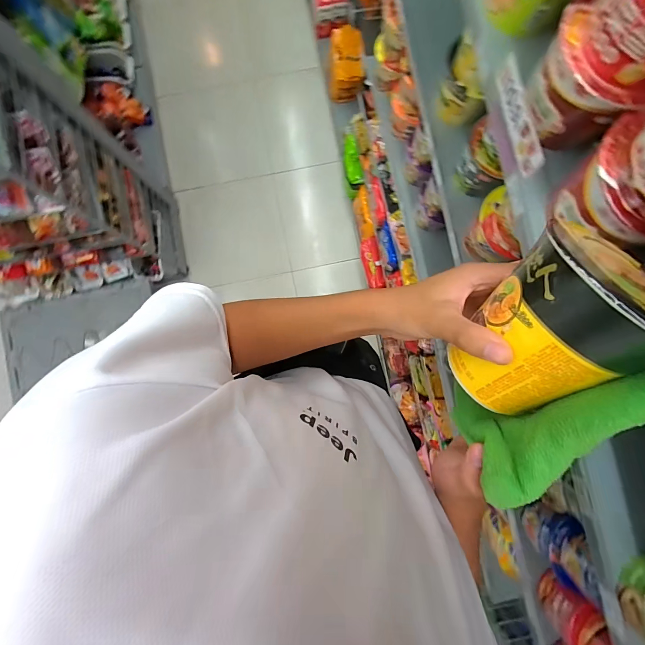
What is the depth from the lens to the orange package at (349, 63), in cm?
143.5
